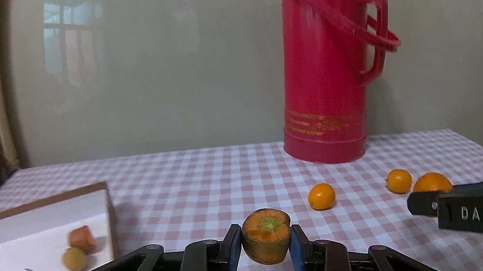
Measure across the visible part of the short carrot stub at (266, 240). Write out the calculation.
Physical size ≈ 3.4 cm
Endpoints: (266, 208), (266, 264)
Apparent size = 264 - 208 = 56 px
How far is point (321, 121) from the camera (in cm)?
39.4
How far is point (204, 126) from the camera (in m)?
0.52
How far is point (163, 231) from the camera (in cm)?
27.2
